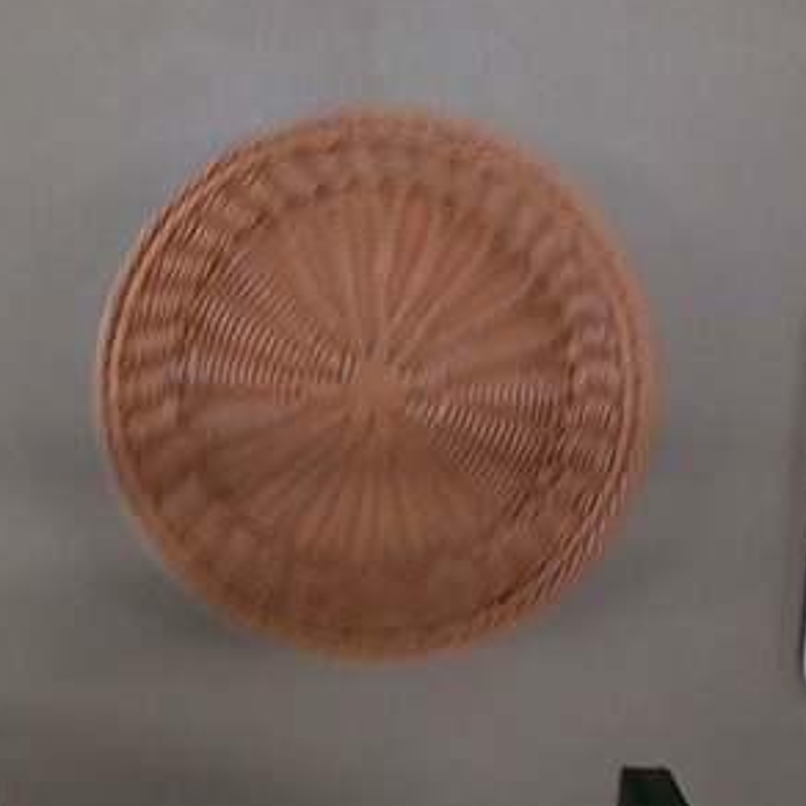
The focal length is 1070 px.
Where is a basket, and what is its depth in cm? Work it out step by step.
Position in the image: (374, 371)
Endpoints: (97, 382), (652, 382)
Apparent span = 652 - 97 = 555 px
Actual span: about 28.9 cm
Distance from the camera = focal length * actual span / apparent span = 1070 * 28.9 / 555 = 55.7 cm
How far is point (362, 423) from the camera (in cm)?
60.4
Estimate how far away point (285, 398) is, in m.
0.603
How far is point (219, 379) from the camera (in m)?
0.603
